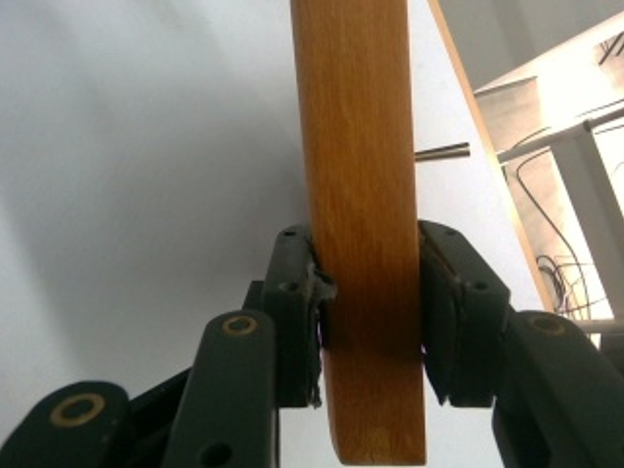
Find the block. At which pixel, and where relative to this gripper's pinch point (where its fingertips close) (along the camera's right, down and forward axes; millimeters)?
(361, 213), offset (-3, -11, -24)

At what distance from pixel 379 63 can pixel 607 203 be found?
1.730 meters

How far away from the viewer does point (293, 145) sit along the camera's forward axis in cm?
24.2

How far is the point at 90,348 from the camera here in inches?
6.35

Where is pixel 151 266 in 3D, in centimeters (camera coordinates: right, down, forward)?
(-6.7, 1.3, 18.0)

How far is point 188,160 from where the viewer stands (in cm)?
20.1

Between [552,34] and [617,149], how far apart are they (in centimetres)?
180.0

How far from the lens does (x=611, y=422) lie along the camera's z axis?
0.163 ft

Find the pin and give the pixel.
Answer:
(441, 151)

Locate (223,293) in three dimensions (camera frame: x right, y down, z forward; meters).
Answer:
(-0.041, 0.027, 0.197)

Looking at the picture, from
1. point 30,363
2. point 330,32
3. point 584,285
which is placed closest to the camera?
point 330,32

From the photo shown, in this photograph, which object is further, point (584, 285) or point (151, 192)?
point (584, 285)

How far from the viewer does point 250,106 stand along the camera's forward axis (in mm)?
229

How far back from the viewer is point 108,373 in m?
0.163

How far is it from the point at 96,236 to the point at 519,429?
0.160 m

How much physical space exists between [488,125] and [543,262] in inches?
25.72

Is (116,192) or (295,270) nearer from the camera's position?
(295,270)

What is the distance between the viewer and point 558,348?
6.4cm

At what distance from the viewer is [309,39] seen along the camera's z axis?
8.4 cm
